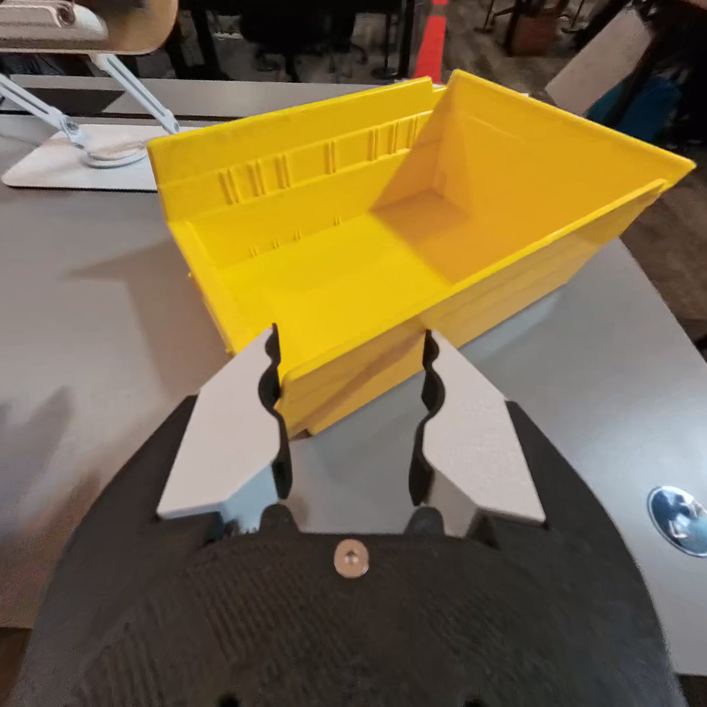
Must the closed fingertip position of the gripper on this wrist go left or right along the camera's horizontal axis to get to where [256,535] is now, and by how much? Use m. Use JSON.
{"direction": "left", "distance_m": 0.017}

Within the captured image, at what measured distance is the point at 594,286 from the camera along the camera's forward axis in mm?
268

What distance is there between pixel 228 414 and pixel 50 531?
0.574ft

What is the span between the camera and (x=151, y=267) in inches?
10.93

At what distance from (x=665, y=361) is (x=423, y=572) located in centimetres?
28.8

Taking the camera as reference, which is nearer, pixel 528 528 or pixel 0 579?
pixel 528 528

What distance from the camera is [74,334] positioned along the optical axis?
235 mm

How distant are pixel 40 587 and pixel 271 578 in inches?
7.77

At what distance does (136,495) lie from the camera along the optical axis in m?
0.063

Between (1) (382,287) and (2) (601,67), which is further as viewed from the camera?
(2) (601,67)

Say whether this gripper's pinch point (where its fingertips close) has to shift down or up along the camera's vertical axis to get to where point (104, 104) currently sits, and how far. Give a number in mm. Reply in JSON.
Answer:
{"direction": "up", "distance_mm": 390}

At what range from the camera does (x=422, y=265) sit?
27.8 centimetres

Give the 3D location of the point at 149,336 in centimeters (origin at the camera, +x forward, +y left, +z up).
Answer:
(23.6, 16.2, 1.4)

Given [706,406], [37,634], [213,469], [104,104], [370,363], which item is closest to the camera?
[37,634]

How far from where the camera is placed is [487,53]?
3.013 metres

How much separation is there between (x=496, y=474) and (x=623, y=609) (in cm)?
2.6

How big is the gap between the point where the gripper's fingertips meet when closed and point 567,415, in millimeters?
164

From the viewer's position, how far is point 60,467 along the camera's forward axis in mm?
182

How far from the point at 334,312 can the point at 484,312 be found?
4.60 inches

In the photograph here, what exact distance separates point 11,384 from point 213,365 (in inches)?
5.53

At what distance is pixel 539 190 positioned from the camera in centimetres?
25.2

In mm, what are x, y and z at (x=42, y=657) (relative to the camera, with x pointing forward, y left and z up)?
(43, 45, -44)

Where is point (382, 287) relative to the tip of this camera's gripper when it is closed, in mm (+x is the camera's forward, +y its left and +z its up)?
(110, -26, 44)

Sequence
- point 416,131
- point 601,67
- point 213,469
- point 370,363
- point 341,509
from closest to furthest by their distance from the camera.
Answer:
point 213,469 → point 370,363 → point 341,509 → point 416,131 → point 601,67

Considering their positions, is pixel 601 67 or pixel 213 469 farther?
pixel 601 67

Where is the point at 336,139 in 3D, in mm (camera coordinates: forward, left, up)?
(253, 15, 182)

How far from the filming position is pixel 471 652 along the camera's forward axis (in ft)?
0.133
